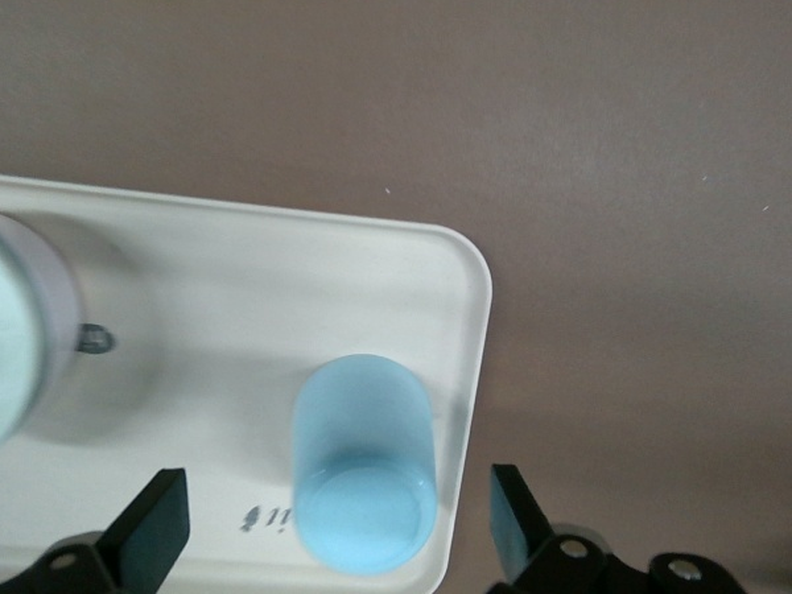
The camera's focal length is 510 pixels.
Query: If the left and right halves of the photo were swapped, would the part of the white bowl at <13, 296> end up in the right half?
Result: yes
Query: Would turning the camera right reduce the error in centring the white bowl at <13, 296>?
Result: no
